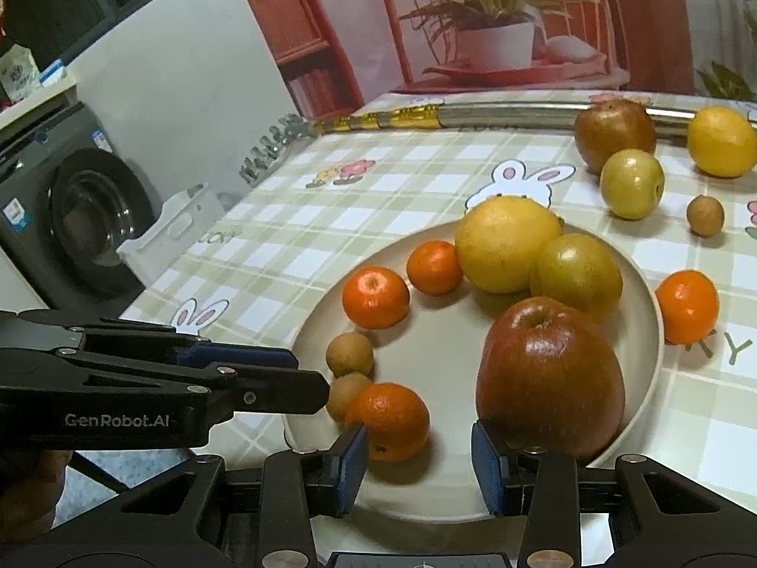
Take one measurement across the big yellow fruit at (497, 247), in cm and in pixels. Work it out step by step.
True size ~ 5.7 cm
Endpoints: (474, 285), (529, 199)
Size in the image = sqrt((529 - 474)**2 + (285 - 199)**2) = 102 px
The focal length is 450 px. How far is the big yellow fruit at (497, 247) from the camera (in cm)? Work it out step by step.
Depth = focal length * true size / size in the image = 450 * 5.7 / 102 = 25.1 cm
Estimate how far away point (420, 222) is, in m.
0.360
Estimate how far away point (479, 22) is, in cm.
64.2
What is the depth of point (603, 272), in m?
0.201
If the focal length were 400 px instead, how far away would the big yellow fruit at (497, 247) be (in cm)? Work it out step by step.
Depth = focal length * true size / size in the image = 400 * 5.7 / 102 = 22.4 cm
